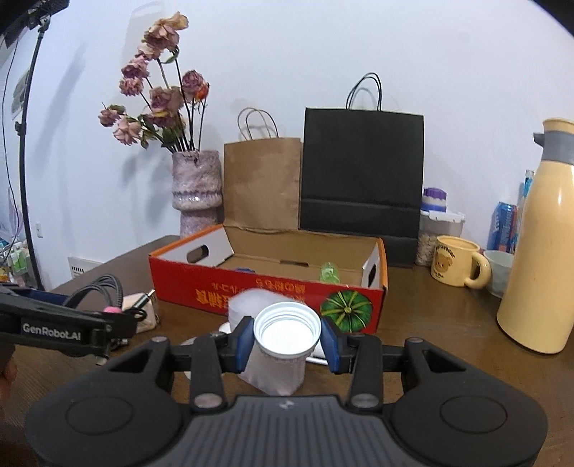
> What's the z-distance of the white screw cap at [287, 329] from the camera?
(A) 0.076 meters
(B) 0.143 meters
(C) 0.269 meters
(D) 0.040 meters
(B) 0.143 meters
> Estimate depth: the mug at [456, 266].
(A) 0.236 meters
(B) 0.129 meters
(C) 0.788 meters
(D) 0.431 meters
(D) 0.431 meters
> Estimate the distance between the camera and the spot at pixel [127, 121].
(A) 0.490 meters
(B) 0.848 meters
(A) 0.490 meters
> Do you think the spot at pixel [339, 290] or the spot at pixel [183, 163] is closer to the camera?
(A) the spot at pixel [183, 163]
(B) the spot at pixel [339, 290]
(B) the spot at pixel [339, 290]
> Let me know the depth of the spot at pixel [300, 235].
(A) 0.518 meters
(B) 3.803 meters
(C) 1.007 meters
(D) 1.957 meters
(A) 0.518 meters
